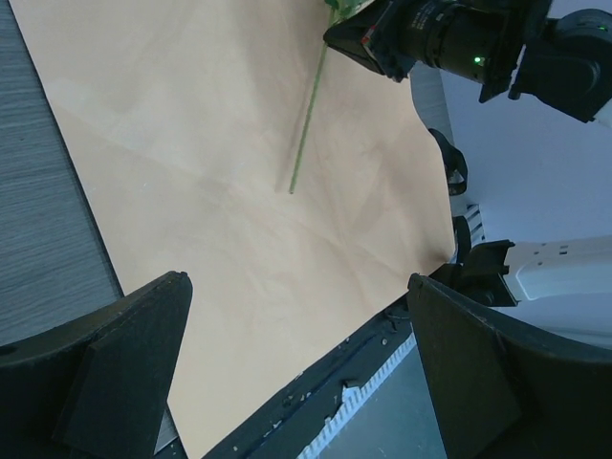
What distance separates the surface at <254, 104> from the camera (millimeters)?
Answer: ~384 mm
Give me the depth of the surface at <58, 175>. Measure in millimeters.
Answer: ~257 mm
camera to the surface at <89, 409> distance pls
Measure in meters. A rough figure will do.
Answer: ~0.08 m
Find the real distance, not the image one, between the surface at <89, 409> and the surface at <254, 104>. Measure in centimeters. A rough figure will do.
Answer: ~35 cm
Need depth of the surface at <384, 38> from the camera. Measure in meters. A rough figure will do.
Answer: ~0.37 m
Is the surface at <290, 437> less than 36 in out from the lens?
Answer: Yes
